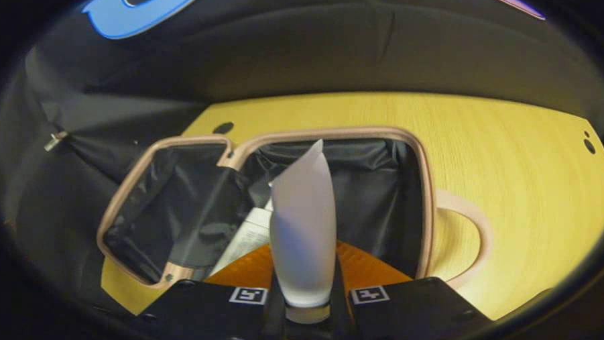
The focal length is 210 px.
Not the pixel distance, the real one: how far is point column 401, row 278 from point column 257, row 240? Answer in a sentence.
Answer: I get 132 mm.
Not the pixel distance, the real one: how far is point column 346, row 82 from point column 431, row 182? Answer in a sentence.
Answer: I get 294 mm.
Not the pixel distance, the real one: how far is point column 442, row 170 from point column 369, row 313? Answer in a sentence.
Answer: I get 299 mm.
